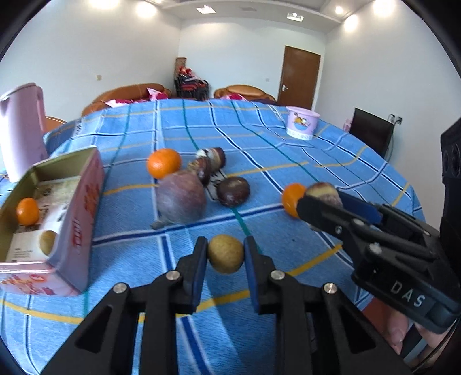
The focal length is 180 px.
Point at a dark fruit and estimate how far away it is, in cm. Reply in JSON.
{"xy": [232, 190], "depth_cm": 18.3}
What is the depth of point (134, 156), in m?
0.269
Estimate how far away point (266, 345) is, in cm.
8.0
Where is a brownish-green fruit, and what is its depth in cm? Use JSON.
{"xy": [224, 249], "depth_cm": 10.4}
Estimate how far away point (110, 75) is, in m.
1.798
